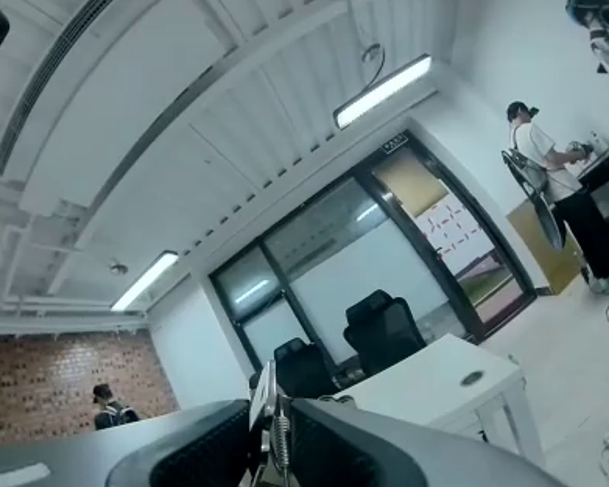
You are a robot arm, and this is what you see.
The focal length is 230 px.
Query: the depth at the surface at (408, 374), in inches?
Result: 29.1in.
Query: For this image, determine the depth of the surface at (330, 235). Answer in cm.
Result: 307.2cm.
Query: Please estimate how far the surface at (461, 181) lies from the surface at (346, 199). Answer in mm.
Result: 1451mm.
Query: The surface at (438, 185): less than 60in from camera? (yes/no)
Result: No.
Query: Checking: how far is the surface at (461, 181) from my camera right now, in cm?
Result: 268.8cm.
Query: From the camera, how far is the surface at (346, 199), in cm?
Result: 314.9cm.
